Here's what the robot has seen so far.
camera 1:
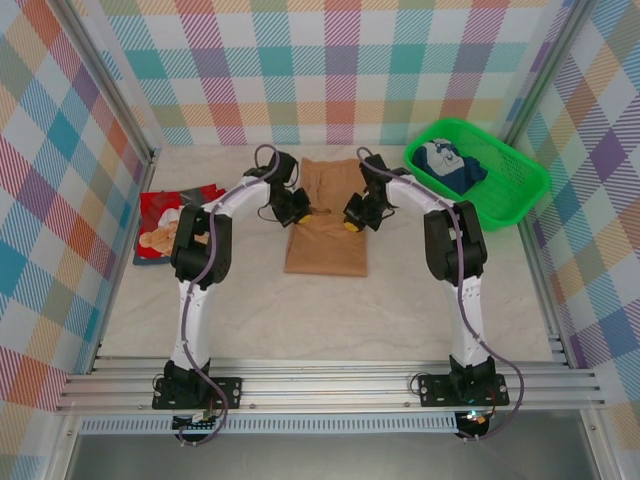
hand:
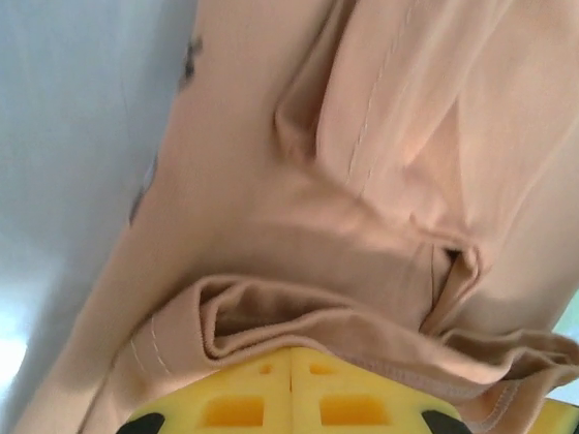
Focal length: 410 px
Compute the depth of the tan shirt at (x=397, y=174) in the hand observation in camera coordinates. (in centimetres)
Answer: 9.8 centimeters
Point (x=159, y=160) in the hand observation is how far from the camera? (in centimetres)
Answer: 7.6 centimeters
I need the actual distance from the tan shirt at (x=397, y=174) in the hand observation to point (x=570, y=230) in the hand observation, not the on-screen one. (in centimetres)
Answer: 11.0 centimeters
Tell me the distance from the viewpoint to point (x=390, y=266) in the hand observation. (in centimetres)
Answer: 11.9 centimeters
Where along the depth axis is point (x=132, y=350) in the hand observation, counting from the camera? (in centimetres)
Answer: 8.5 centimeters
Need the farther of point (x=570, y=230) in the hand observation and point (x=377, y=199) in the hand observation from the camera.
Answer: point (x=570, y=230) in the hand observation
